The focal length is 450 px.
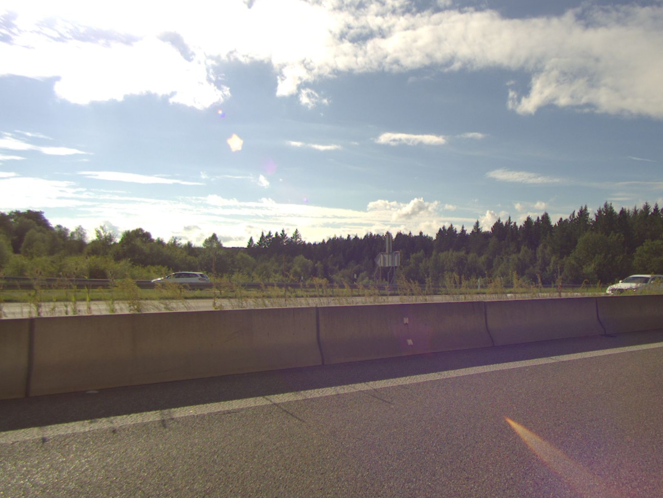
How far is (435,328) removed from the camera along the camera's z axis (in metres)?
7.72

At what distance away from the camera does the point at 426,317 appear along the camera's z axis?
7.71m

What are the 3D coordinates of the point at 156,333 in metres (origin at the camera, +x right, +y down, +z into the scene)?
(-2.18, 1.02, 5.75)

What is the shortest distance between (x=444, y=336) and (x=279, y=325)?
2.99 meters

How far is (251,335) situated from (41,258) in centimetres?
5735

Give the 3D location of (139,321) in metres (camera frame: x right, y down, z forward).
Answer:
(-2.39, 0.88, 5.78)

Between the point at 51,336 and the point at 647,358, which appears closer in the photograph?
the point at 51,336

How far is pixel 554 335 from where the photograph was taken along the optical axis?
8.90 meters

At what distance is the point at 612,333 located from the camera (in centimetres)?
928

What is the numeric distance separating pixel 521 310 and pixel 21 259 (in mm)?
57883

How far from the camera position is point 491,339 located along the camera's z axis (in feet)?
26.6

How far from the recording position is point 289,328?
6.60 m

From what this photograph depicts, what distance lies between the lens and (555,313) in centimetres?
926

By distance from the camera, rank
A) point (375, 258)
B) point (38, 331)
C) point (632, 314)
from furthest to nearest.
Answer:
point (375, 258), point (632, 314), point (38, 331)

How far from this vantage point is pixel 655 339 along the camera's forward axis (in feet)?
28.3

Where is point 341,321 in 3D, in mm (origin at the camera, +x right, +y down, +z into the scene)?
(163, 1085, 6966)

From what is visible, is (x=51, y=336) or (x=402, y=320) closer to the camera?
(x=51, y=336)

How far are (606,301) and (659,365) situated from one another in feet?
13.0

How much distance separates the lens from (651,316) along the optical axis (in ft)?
35.6

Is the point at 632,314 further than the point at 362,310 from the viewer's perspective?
Yes

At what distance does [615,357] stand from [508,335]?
1920 mm

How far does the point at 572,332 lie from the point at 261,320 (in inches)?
266

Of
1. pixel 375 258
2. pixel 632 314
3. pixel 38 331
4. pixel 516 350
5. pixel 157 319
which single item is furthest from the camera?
pixel 375 258
